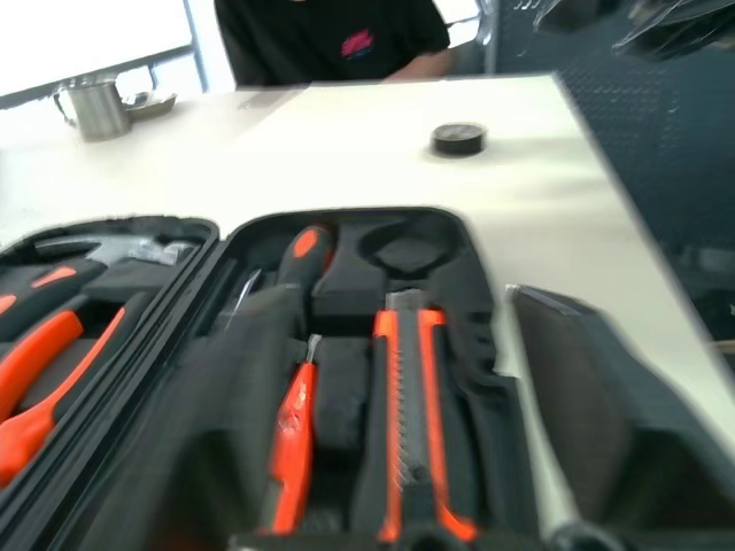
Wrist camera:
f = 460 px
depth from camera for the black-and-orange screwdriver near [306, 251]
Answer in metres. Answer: 0.248 m
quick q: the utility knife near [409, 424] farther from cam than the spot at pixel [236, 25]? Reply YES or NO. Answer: NO
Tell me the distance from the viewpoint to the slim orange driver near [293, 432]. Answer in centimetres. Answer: 15.6 cm
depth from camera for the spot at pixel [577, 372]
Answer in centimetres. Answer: 7.4 cm
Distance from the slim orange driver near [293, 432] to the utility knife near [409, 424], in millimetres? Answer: 40 mm
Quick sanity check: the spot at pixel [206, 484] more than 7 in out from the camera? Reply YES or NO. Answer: NO
